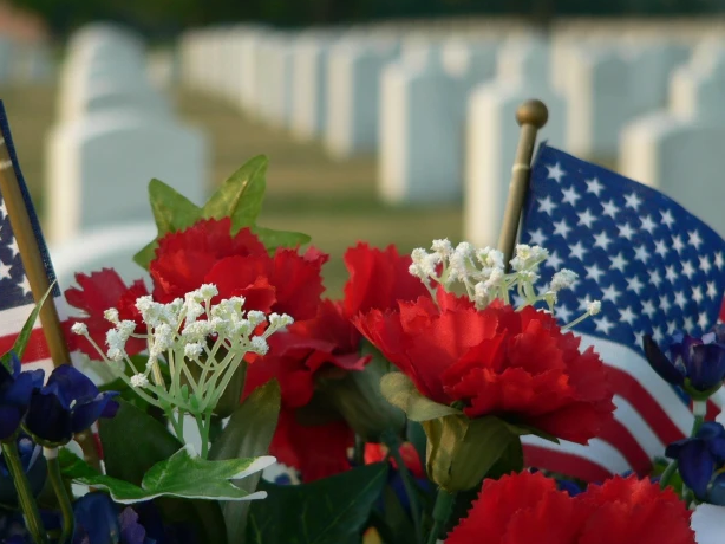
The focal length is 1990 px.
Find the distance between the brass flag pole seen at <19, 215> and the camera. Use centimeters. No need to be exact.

~62 centimeters

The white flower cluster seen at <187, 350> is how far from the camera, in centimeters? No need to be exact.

~54 centimeters

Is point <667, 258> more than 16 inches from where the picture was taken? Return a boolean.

True

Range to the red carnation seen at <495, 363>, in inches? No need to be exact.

~21 inches

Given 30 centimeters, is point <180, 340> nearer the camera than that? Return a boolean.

False

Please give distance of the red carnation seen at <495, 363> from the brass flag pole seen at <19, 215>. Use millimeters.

~169 millimeters

